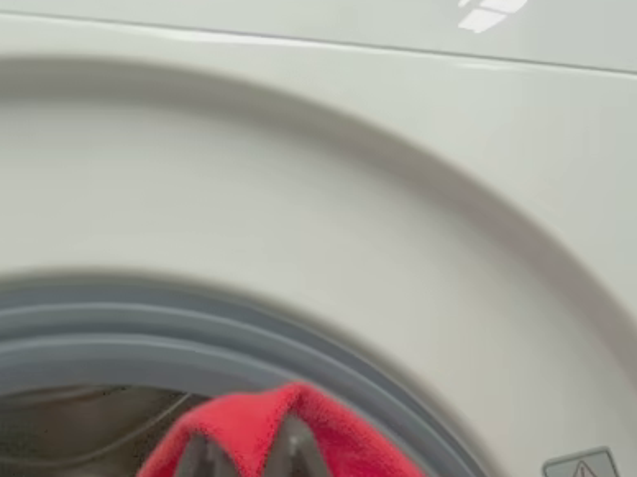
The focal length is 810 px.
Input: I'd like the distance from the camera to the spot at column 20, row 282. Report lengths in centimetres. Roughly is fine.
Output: 23cm
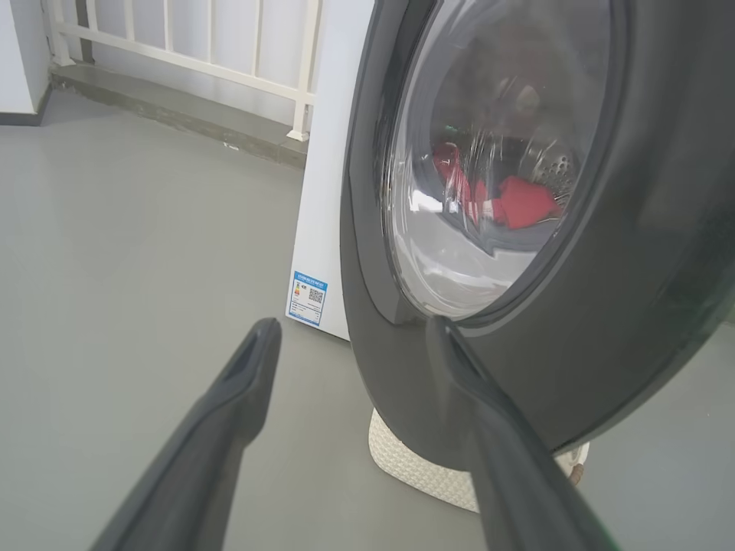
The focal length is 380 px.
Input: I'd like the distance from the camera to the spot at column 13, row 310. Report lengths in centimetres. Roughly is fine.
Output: 62cm
